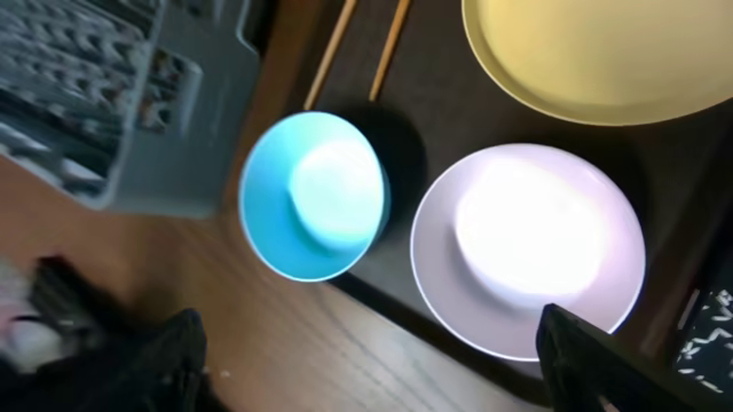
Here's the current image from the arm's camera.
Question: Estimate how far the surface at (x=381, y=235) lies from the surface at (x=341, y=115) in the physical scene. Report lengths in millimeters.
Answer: They're about 104 millimeters apart.

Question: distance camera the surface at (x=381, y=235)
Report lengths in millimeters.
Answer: Estimated at 285 millimeters.

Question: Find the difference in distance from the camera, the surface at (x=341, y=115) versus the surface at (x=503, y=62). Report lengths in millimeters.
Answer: The surface at (x=341, y=115) is 54 millimeters farther back.

